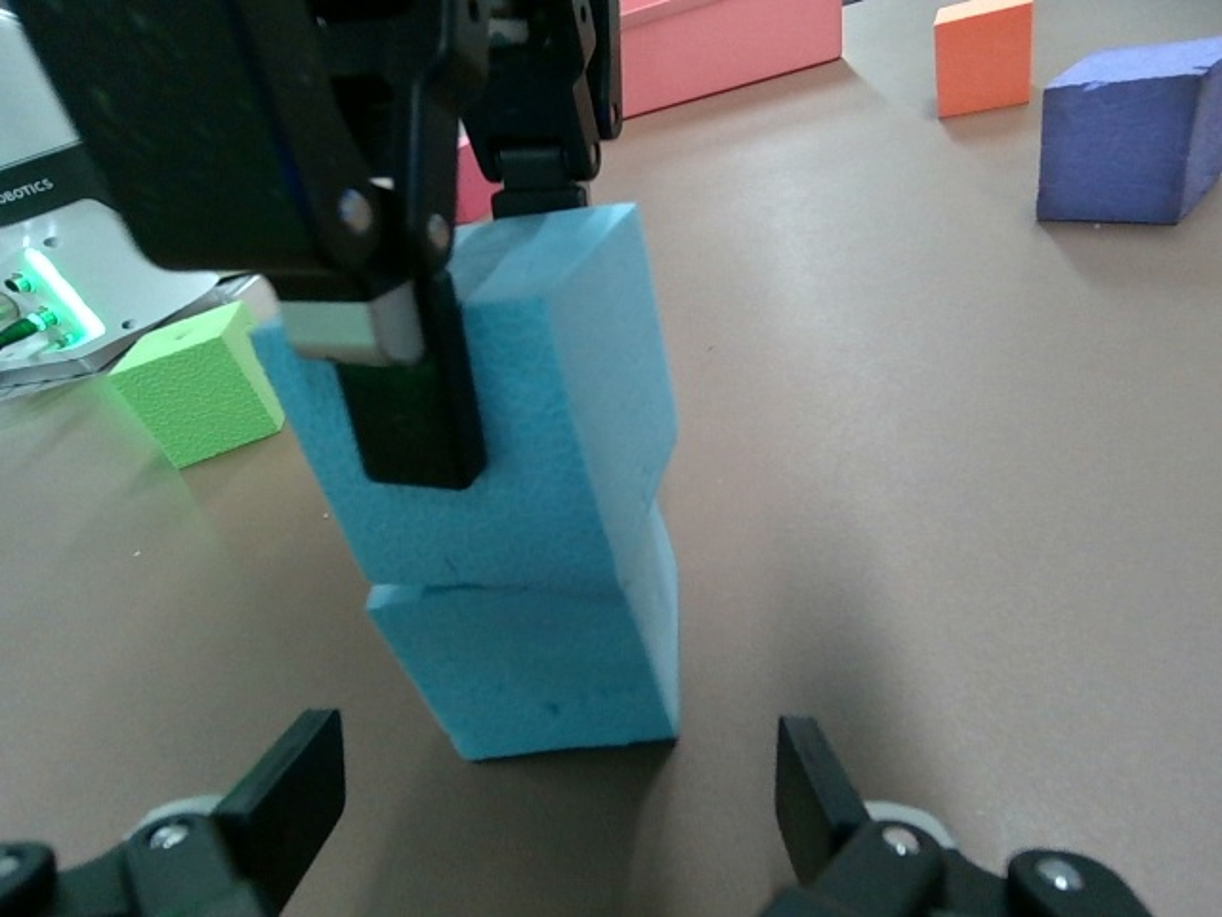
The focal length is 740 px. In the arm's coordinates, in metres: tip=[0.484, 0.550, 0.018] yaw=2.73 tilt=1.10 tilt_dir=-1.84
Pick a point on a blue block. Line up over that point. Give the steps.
Blue block: at (1131, 153)
Where the gripper would land: (567, 730)
Error right in the picture: about 0.249 m
Error up in the picture: about 0.233 m
Picture right, in the arm's axes = (cos(yaw), sin(yaw)) = (cos(2.73), sin(2.73)) = (-0.916, 0.400)
Picture up, in the arm's axes = (-sin(yaw), cos(yaw)) = (-0.400, -0.916)
Move = error right * picture right + error up * picture up = 0.249 * (-0.916, 0.400) + 0.233 * (-0.400, -0.916) = (-0.321, -0.114) m
Goal = tip + move = (0.484, 0.550) + (-0.321, -0.114) = (0.163, 0.436) m
Length of the move = sqrt((-0.321)^2 + (-0.114)^2) = 0.341 m
Already lined up (within 0.02 m)? 0.341 >= 0.02, so no
